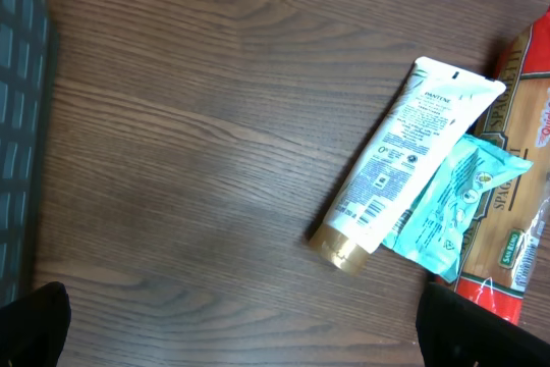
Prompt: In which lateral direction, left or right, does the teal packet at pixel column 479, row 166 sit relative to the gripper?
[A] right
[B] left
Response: A

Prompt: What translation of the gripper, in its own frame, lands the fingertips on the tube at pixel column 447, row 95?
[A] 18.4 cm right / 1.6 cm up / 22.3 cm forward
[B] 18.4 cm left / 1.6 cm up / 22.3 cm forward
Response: A

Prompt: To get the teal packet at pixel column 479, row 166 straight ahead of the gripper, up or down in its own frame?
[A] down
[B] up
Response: A

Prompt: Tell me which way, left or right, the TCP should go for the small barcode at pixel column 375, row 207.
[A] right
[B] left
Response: A

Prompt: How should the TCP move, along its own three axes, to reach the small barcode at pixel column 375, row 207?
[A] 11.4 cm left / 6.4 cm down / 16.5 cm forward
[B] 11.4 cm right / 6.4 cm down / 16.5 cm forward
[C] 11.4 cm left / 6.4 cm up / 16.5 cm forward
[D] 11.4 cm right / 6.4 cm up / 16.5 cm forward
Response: B

